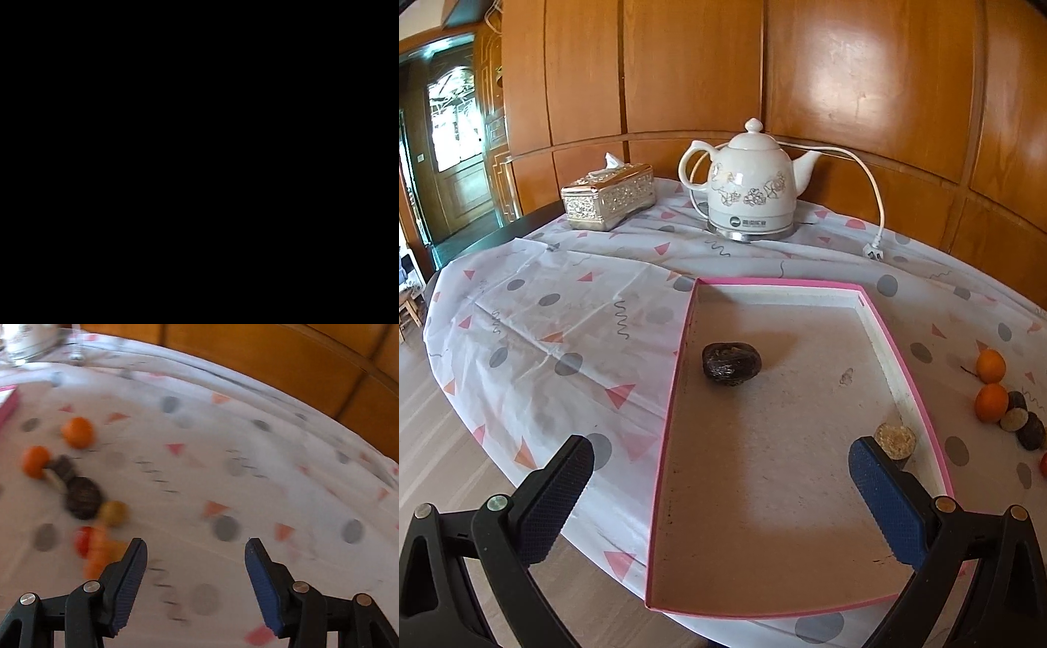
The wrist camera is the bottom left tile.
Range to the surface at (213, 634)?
17 centimetres
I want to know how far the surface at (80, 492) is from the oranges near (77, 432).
8 centimetres
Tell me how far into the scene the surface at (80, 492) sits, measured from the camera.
20 centimetres
